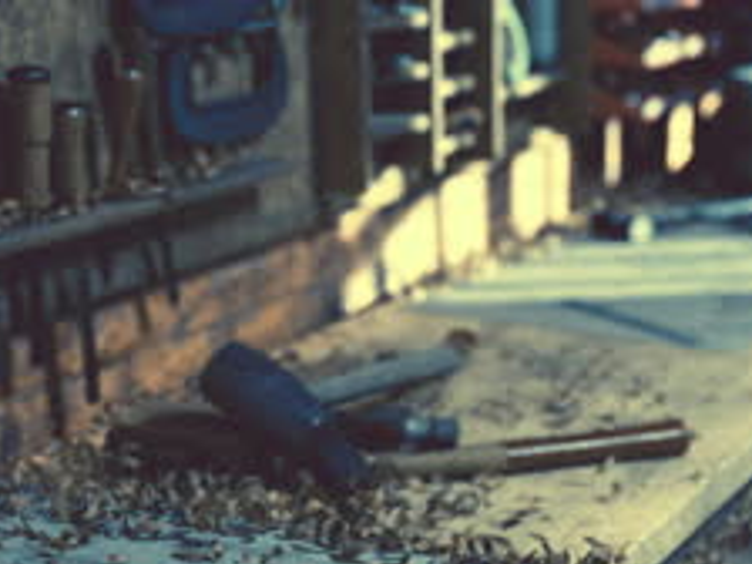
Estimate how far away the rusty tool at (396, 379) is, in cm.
249.2
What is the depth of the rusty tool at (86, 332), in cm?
235.0
